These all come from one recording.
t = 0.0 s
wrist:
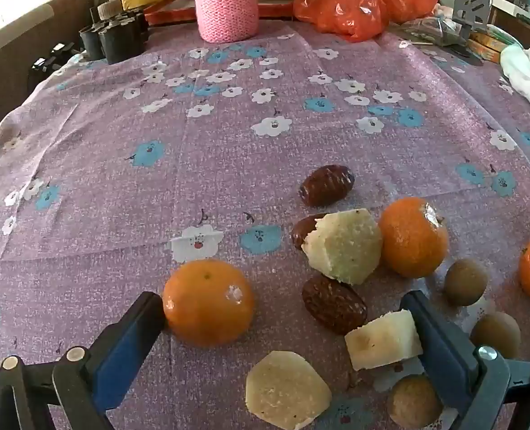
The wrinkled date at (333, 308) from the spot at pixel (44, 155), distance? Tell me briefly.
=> Best guess: 0.256 metres.
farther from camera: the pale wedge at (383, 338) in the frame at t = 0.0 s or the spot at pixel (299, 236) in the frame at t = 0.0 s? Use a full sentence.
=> The spot at pixel (299, 236) in the frame at t = 0.0 s lies farther out.
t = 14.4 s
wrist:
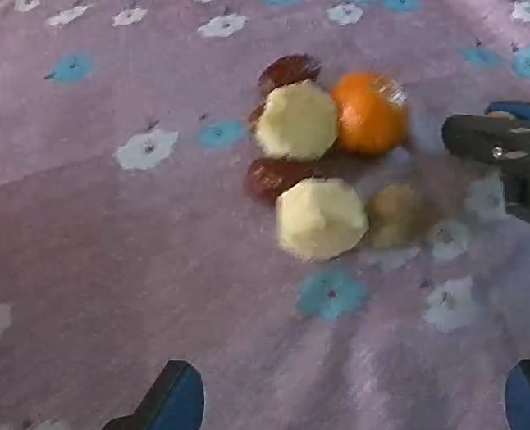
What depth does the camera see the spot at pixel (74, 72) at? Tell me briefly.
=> Depth: 0.250 metres.
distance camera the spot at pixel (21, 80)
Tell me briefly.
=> Roughly 0.250 metres from the viewpoint.
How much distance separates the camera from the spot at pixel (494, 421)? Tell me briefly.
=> Close to 0.136 metres.
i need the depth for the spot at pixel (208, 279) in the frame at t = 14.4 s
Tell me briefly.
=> That's 0.173 metres.
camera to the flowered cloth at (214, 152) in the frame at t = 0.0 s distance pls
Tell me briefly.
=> Maybe 0.169 metres.
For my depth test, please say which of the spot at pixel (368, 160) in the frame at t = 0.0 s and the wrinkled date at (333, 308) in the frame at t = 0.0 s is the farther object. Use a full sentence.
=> The spot at pixel (368, 160) in the frame at t = 0.0 s is more distant.
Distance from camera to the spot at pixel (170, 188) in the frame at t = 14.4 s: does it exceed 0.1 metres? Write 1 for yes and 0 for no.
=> 1
